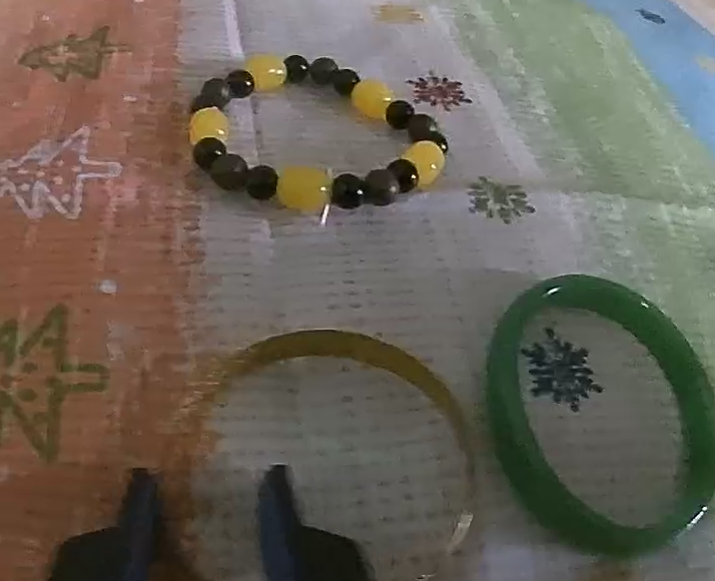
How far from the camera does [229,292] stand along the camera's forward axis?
0.471ft

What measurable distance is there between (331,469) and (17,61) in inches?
7.46

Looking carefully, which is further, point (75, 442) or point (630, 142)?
point (630, 142)

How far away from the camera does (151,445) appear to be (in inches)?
4.52

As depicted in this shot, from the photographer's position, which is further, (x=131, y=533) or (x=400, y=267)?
(x=400, y=267)

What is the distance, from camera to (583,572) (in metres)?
0.12

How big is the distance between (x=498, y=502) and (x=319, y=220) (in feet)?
0.28

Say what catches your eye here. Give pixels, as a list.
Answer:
- green bangle [698, 404]
- thin amber bangle [442, 398]
- yellow-and-dark bead bracelet [312, 183]

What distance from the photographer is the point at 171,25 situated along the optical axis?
22.3 cm

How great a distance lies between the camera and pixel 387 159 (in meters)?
0.19

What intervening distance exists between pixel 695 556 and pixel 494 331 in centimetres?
7.8

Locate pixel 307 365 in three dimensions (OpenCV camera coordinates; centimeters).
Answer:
(-1.1, 1.6, 13.5)

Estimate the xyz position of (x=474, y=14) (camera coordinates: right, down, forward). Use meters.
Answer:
(0.062, -0.131, 0.273)

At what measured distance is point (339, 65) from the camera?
0.719 ft

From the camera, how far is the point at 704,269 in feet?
0.62

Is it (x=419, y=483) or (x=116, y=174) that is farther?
(x=116, y=174)

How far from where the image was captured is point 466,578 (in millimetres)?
111

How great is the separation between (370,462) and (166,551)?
1.76 inches
